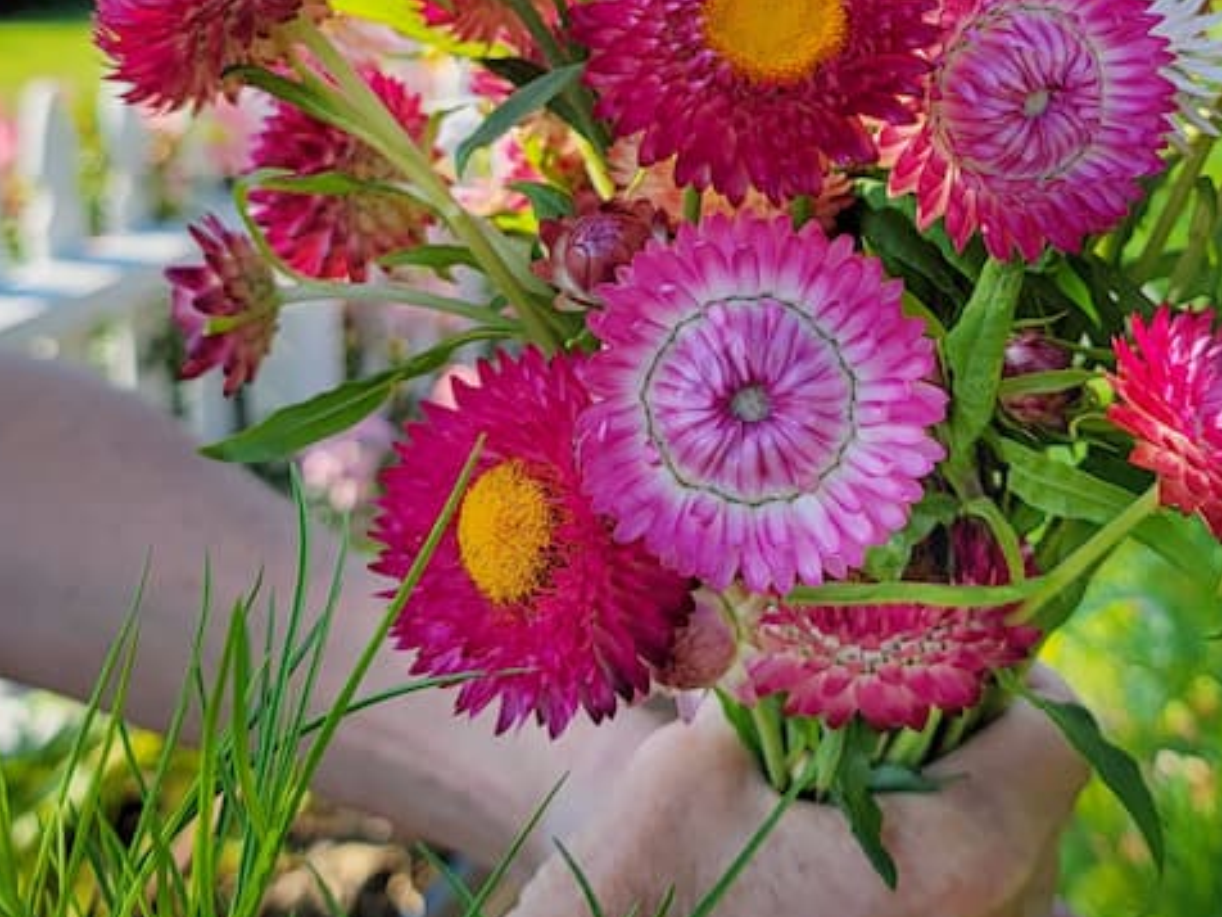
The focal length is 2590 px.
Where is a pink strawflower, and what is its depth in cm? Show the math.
Position in the image: (758, 401)
Endpoints: (707, 219), (809, 581)
Apparent span = √((809 - 707)² + (581 - 219)²) = 376 px
Actual span ≈ 5.3 cm
Depth = focal length × actual span / apparent span = 2590 × 5.3 / 376 = 36.5 cm
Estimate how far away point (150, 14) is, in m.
0.389
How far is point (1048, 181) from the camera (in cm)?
36.5
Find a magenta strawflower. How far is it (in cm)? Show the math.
Position in the image: (517, 556)
Endpoints: (455, 378), (578, 712)
Apparent span = √((578 - 455)² + (712 - 378)²) = 356 px
Actual span ≈ 5.3 cm
Depth = focal length × actual span / apparent span = 2590 × 5.3 / 356 = 38.6 cm
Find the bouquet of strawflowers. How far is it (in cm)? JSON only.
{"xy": [840, 80], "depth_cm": 36.3}
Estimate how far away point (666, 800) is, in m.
0.433
